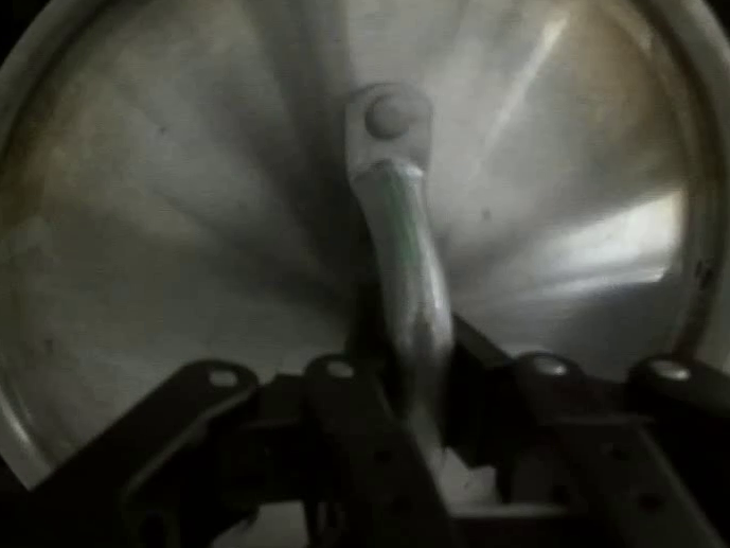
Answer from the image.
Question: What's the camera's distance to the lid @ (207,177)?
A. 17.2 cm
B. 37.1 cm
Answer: A.

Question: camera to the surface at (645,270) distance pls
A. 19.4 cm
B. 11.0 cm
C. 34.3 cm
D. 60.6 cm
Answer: A.

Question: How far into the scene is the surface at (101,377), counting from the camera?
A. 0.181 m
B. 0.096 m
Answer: A.

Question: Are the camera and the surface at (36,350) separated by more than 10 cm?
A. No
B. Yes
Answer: B.

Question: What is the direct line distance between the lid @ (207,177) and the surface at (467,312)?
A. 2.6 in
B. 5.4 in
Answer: A.

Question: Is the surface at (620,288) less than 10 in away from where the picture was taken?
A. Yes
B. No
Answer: A.

